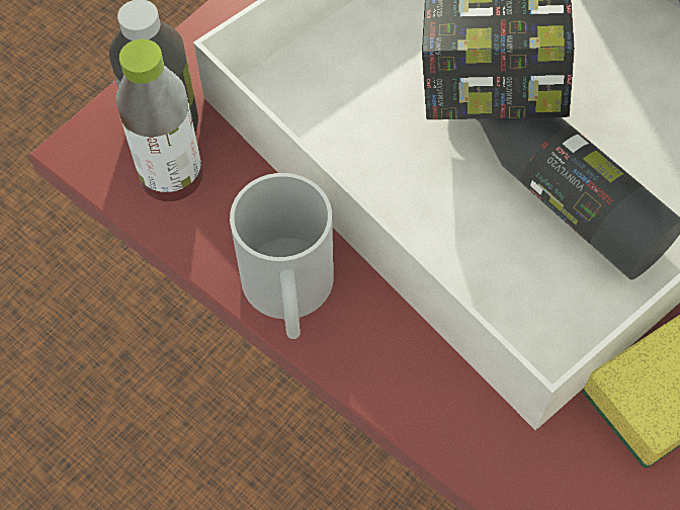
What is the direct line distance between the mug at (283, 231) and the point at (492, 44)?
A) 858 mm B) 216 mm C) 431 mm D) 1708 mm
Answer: B) 216 mm
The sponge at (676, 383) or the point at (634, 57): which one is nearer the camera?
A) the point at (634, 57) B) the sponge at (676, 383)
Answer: B) the sponge at (676, 383)
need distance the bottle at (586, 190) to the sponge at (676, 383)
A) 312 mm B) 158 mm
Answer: B) 158 mm
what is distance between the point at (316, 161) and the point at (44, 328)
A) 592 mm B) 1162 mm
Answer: B) 1162 mm
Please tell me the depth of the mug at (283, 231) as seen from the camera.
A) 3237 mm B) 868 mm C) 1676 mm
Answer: B) 868 mm
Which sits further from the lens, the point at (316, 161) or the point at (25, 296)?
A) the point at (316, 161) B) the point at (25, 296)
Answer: B) the point at (25, 296)
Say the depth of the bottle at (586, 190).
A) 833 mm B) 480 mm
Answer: A) 833 mm
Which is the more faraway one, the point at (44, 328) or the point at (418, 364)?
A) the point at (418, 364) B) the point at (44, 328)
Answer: B) the point at (44, 328)
